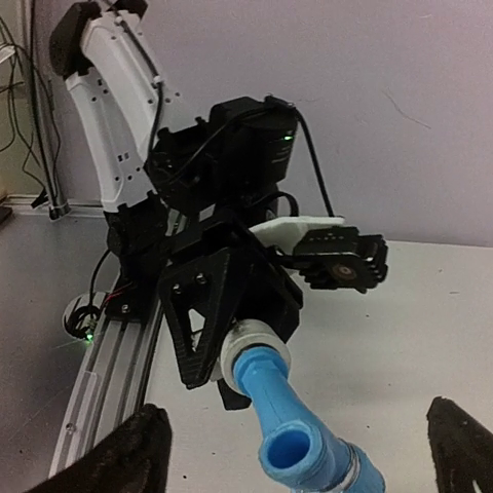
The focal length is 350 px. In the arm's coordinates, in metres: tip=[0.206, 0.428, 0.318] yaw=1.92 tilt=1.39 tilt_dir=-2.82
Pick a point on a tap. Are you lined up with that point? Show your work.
Tap: pixel (283, 411)
Spot straight below the gripper: (296, 442)
Gap right in the picture: about -0.003 m
Gap up in the picture: about 0.016 m
Picture right, in the arm's axes = (cos(yaw), sin(yaw)) = (cos(1.92), sin(1.92)) = (-0.342, 0.940)
Picture up, in the arm's axes = (-sin(yaw), cos(yaw)) = (-0.940, -0.342)
Move = gap right * picture right + gap up * picture up = -0.003 * (-0.342, 0.940) + 0.016 * (-0.940, -0.342) = (-0.014, -0.008) m
Goal = tip + move = (0.206, 0.428) + (-0.014, -0.008) = (0.192, 0.420) m
Distance to move = sqrt((-0.014)^2 + (-0.008)^2) = 0.016 m
Lined up (within 0.02 m)? 0.016 < 0.02, so yes
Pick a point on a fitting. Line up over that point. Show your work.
Fitting: pixel (244, 344)
Spot straight below the gripper: (296, 442)
Gap right in the picture: about -0.022 m
Gap up in the picture: about 0.066 m
Picture right, in the arm's axes = (cos(yaw), sin(yaw)) = (cos(1.92), sin(1.92)) = (-0.342, 0.940)
Picture up, in the arm's axes = (-sin(yaw), cos(yaw)) = (-0.940, -0.342)
Move = gap right * picture right + gap up * picture up = -0.022 * (-0.342, 0.940) + 0.066 * (-0.940, -0.342) = (-0.055, -0.043) m
Goal = tip + move = (0.206, 0.428) + (-0.055, -0.043) = (0.151, 0.385) m
Distance to move = sqrt((-0.055)^2 + (-0.043)^2) = 0.070 m
Lined up before moving (within 0.02 m)? 0.070 >= 0.02, so no
